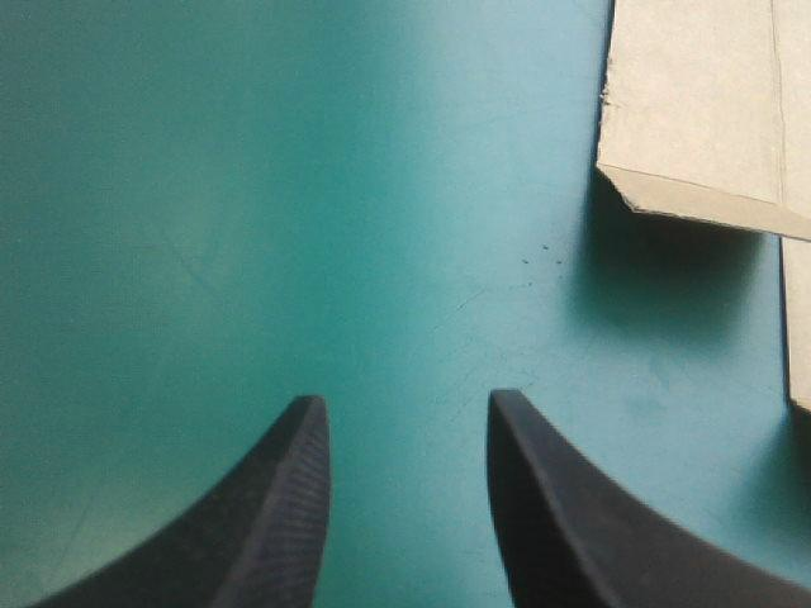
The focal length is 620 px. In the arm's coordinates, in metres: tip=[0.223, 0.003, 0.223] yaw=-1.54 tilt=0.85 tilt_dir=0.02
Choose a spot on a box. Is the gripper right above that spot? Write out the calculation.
Box: pixel (696, 114)
Spot straight below the gripper: (405, 524)
Error right in the picture ≈ 0.163 m
Error up in the picture ≈ 0.203 m
Picture right, in the arm's axes = (cos(yaw), sin(yaw)) = (cos(-1.54), sin(-1.54)) = (0.031, -1.000)
Picture up, in the arm's axes = (-sin(yaw), cos(yaw)) = (1.000, 0.031)
Move = error right × picture right + error up × picture up = 0.163 × (0.031, -1.000) + 0.203 × (1.000, 0.031) = (0.208, -0.157) m
Target = tip + move = (0.223, 0.003) + (0.208, -0.157) = (0.431, -0.154) m
Length of the move = √(0.208² + (-0.157)²) = 0.261 m
Lined up (within 0.02 m)? 0.261 ≥ 0.02, so no
